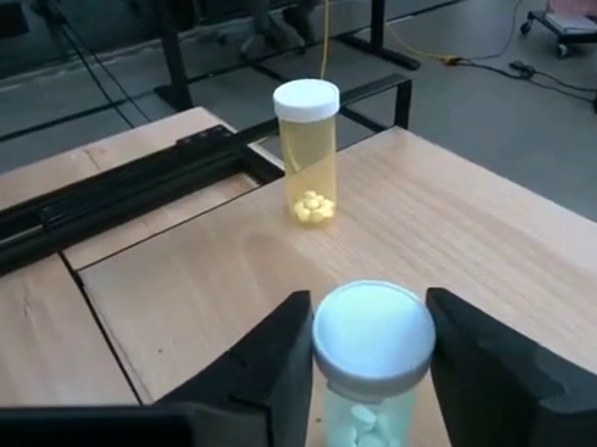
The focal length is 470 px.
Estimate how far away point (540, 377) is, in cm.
6.5
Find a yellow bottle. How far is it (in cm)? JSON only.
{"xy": [307, 98], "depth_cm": 18.7}
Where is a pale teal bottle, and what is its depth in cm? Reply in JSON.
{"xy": [373, 331], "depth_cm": 9.6}
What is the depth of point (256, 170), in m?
0.512
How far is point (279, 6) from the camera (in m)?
3.105
